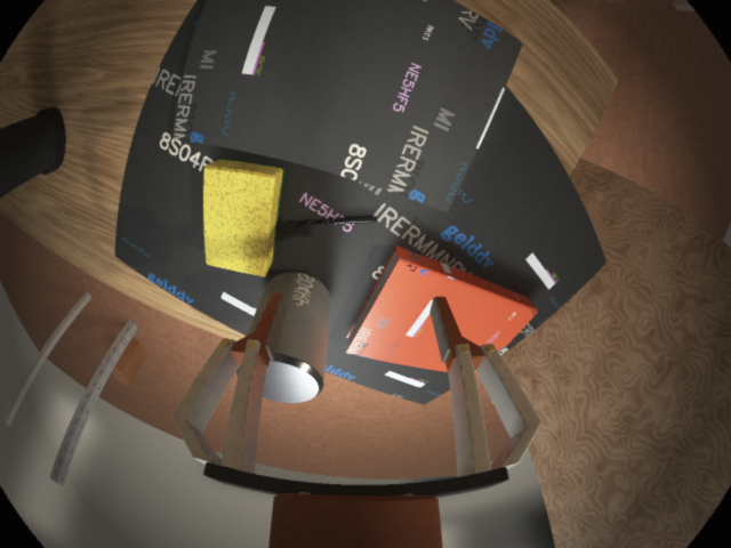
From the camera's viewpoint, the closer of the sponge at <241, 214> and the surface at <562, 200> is the sponge at <241, 214>.
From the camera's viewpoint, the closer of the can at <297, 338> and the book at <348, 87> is the book.
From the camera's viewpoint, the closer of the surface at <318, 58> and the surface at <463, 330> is the surface at <318, 58>.
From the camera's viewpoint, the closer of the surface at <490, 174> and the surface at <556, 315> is the surface at <490, 174>.
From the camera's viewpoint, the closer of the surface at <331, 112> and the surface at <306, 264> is the surface at <331, 112>.
